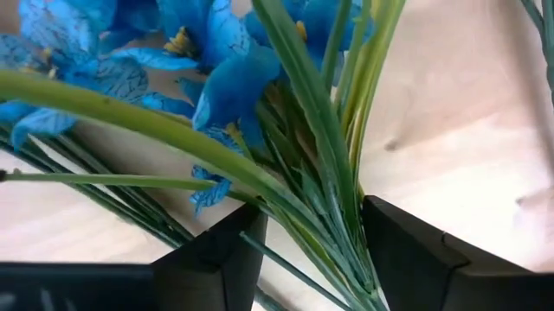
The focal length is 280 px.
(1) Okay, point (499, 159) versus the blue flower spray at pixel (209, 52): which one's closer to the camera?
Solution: It looks like the blue flower spray at pixel (209, 52) is nearer.
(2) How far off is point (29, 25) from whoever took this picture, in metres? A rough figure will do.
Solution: Estimated at 0.07 metres.
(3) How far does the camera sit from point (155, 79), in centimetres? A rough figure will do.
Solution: Its depth is about 8 centimetres.
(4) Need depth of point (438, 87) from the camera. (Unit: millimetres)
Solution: 102 millimetres, roughly.
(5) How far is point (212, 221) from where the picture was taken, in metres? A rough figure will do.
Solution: Close to 0.10 metres.
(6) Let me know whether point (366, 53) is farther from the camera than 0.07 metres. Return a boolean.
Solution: true
